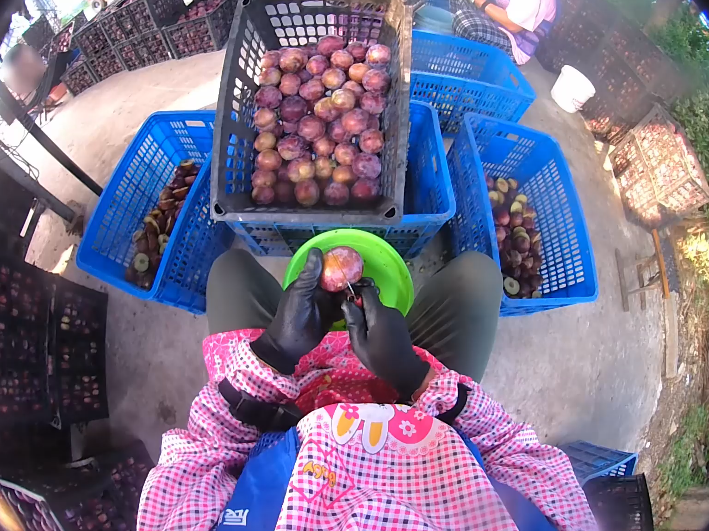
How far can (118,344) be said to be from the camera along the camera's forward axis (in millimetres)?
726

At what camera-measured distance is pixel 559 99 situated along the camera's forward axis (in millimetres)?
1108

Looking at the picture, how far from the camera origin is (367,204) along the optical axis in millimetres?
623

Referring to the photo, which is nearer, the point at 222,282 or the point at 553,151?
the point at 222,282

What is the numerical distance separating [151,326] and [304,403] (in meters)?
0.724

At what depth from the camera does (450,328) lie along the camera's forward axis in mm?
439

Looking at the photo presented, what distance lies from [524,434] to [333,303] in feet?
1.076

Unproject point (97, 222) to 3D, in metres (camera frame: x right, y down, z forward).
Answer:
(-0.764, -0.137, 0.579)

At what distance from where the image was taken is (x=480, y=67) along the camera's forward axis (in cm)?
95.6

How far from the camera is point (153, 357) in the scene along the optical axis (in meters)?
0.738

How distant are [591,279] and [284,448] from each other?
79.9cm

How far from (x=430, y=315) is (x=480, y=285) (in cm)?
10.0

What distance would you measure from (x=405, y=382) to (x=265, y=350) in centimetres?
17.8

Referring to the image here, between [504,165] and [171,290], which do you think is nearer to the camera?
[171,290]

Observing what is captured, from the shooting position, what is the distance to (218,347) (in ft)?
1.428

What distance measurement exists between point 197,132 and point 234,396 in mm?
882

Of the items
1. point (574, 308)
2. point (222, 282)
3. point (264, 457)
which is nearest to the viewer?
point (264, 457)

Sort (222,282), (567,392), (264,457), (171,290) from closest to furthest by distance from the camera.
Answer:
1. (264,457)
2. (222,282)
3. (171,290)
4. (567,392)

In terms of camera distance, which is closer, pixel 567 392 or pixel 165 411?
pixel 165 411

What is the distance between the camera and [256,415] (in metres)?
0.311

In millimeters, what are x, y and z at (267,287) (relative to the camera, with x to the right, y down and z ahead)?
(-160, 39, 505)

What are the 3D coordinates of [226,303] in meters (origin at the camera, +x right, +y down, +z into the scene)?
(-0.231, 0.068, 0.473)

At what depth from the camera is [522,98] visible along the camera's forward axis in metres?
0.778
